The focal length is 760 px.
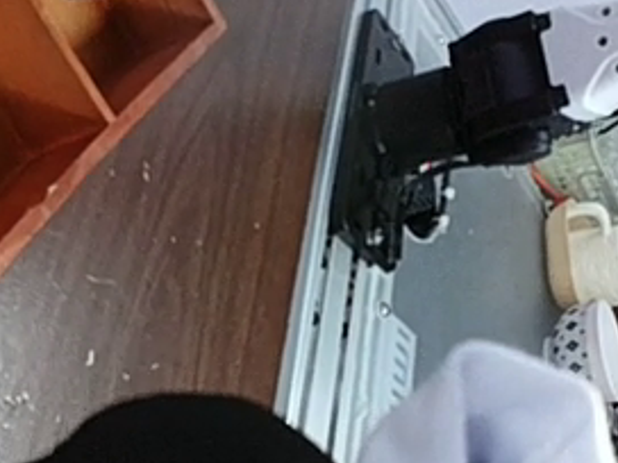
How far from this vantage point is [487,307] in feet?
2.156

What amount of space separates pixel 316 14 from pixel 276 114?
0.103m

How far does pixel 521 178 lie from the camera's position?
82.4 cm

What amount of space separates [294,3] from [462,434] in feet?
1.419

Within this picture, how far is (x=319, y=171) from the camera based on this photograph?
468mm

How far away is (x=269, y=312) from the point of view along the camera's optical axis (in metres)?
0.400

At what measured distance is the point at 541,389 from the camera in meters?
0.088

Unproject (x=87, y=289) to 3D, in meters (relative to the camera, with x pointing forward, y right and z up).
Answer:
(0.299, -0.089, -0.023)

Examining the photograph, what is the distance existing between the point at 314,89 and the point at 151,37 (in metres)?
0.165

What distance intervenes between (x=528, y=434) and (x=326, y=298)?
361 mm

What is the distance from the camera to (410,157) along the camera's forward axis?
49.6 centimetres

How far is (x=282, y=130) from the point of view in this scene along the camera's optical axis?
443mm

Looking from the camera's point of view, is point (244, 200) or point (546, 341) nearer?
point (244, 200)

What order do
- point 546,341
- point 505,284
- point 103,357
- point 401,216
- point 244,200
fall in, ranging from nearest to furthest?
point 103,357, point 244,200, point 401,216, point 505,284, point 546,341

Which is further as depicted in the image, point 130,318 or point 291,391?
point 291,391

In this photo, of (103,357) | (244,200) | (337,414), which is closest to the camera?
(103,357)

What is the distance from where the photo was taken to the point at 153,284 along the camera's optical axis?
0.332 meters

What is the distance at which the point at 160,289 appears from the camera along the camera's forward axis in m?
0.335

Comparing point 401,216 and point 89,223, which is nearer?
point 89,223

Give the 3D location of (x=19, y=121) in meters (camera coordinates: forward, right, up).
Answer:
(0.278, -0.111, 0.042)

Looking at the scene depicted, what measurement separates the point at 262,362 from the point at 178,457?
1.006ft

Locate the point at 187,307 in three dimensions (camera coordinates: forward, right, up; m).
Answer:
(0.348, -0.056, -0.035)

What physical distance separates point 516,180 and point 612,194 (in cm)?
15.4
